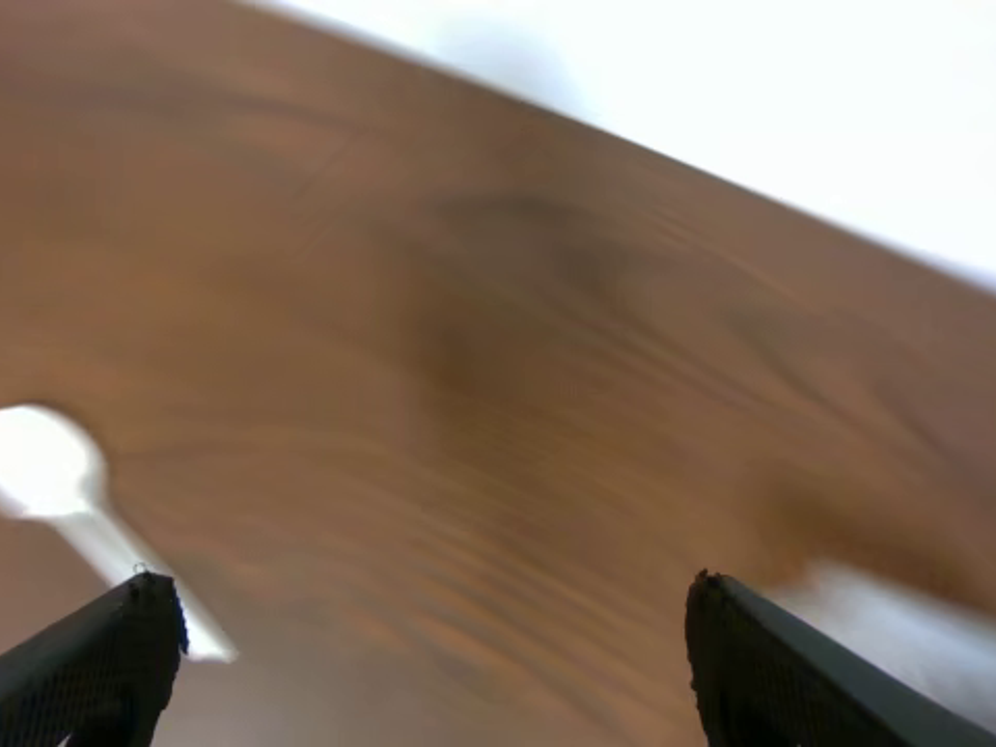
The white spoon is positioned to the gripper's left.
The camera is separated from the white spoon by 0.346 metres.
